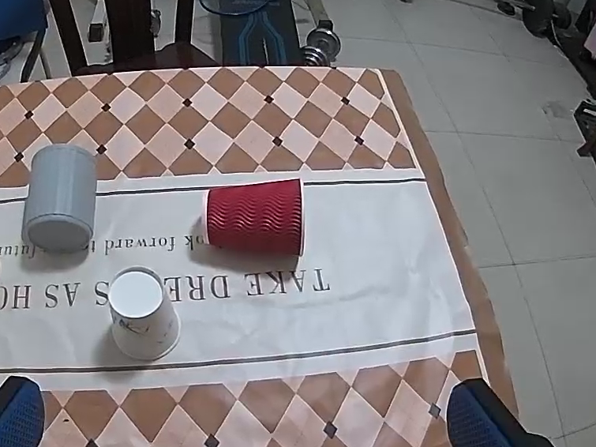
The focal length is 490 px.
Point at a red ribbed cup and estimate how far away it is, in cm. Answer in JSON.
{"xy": [245, 217], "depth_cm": 51.3}
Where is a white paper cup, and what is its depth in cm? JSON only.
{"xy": [144, 317], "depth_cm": 42.8}
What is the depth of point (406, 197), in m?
0.63
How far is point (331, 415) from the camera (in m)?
0.47
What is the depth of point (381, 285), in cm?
55.4
